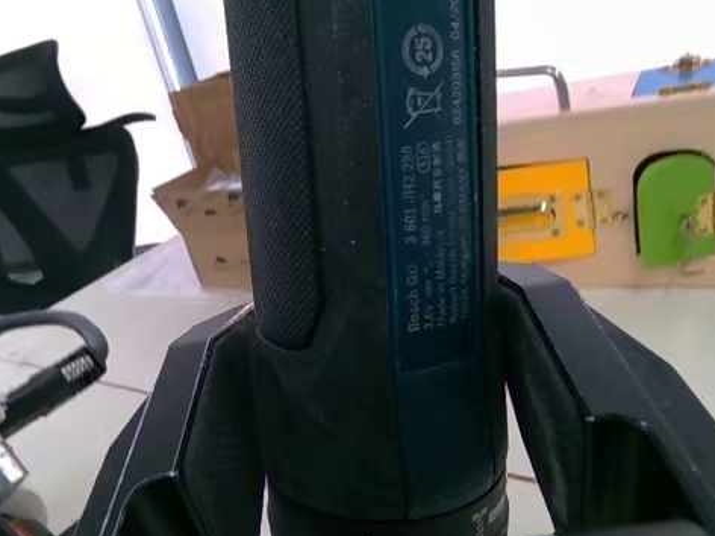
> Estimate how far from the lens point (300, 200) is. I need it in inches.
2.9
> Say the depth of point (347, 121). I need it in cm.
6.9
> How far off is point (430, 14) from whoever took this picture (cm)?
6.7
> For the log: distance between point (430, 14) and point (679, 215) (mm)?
375
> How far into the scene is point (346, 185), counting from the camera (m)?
0.070
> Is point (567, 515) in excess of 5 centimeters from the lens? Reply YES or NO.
YES.
